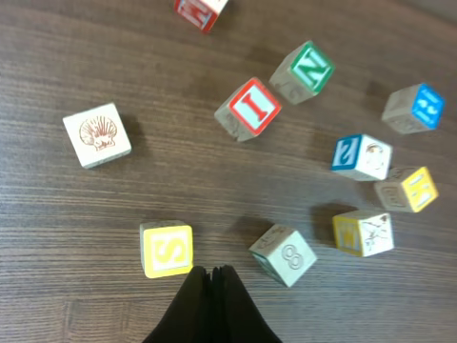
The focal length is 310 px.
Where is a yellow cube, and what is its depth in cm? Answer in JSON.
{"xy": [167, 236], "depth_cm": 18.9}
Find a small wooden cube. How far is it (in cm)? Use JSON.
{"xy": [281, 251], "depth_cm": 21.1}
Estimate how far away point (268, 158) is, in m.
0.247
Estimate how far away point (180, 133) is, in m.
0.226
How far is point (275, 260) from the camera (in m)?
0.209
